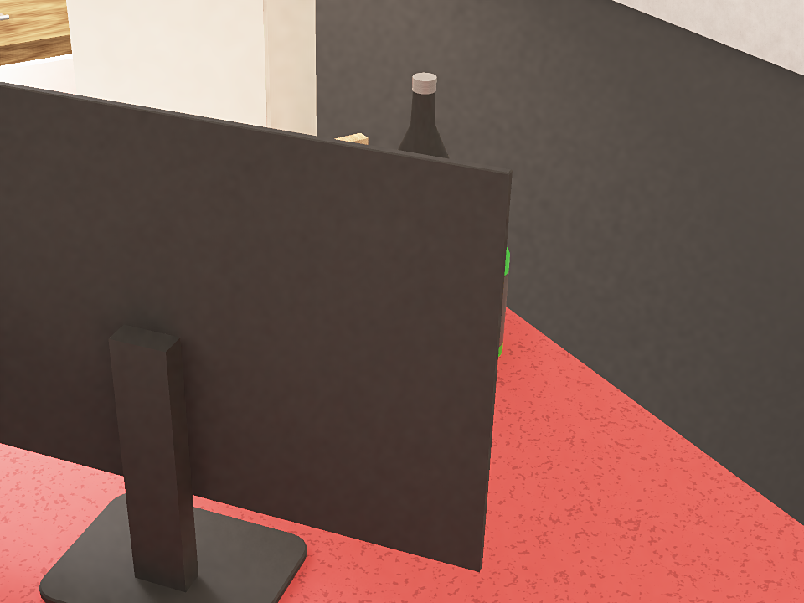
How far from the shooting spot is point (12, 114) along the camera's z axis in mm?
1021

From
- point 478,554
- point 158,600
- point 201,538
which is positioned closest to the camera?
point 478,554

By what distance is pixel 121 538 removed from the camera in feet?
4.104

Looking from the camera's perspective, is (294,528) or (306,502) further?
(294,528)

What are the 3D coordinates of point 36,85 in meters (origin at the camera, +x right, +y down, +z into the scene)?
(-0.589, -0.349, 2.029)

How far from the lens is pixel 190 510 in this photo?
1.161 m

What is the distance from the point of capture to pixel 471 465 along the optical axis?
1.028 metres

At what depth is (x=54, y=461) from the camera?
1370mm

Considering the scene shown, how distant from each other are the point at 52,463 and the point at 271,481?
0.364 m

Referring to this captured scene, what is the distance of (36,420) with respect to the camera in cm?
118.6

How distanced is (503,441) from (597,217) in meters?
2.322

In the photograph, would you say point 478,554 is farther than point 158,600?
No

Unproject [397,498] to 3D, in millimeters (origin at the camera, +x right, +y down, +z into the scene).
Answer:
(-4, 168, 1074)

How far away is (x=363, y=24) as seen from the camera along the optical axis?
16.795 ft

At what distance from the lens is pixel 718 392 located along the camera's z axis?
2.900 meters

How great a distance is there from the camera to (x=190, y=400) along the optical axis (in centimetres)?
110.4

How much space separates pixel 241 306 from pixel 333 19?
14.090 ft

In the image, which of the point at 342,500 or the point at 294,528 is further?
the point at 294,528

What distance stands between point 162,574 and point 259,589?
0.092 m

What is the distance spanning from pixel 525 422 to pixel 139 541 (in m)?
0.484

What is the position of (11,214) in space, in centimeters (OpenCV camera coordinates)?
(-33.3, -7.4, 107.4)

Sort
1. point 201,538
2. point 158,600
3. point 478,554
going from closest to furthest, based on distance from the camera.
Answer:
point 478,554 < point 158,600 < point 201,538

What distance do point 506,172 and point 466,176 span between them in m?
0.030
